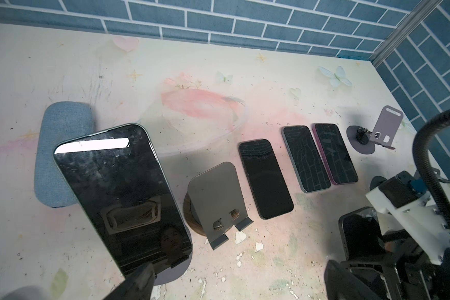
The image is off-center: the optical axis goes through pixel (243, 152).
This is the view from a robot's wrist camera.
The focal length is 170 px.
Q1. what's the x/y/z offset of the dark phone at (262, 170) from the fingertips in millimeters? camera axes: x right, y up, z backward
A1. 49, 46, -247

